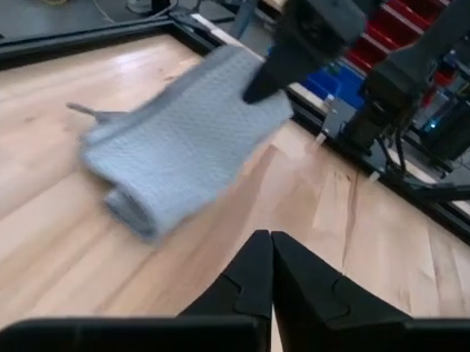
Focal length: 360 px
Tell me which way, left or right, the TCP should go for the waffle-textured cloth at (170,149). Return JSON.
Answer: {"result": "left"}
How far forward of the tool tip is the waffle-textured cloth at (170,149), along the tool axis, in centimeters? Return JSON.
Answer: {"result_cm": 22.4}
